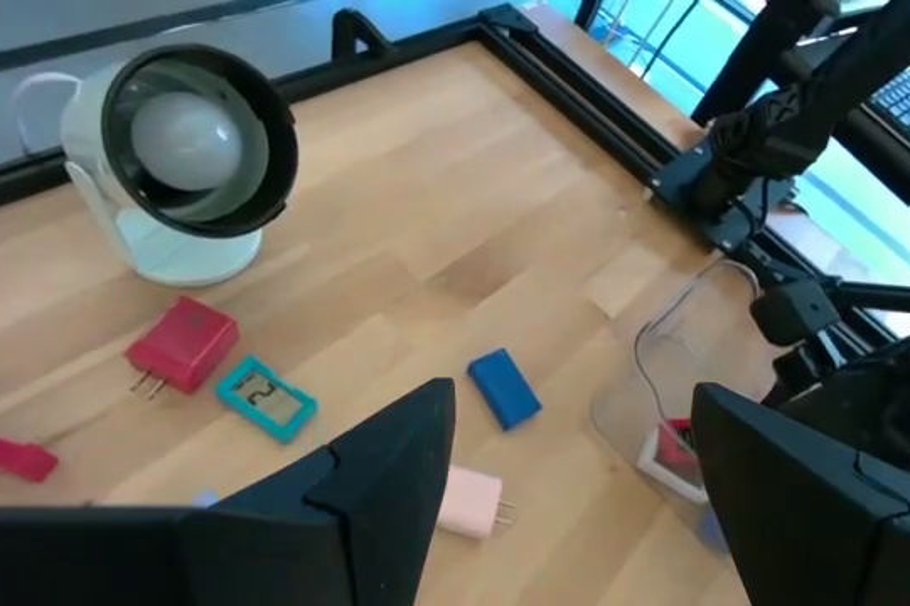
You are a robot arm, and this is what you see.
Input: Should the hand be moved left or right to match up with the dome at pixel 187,160?
Output: left
Input: Should the hand be moved left or right to match up with the pink block at pixel 471,502?
Output: left
Input: What is the depth gap between the gripper fingertips and the pink block at pixel 471,502, along the approach direction only in mm? No need to be exact. Digits only.
Output: 216
Input: gripper pushed 160 mm where it points... still short of the dome at pixel 187,160?
Output: yes
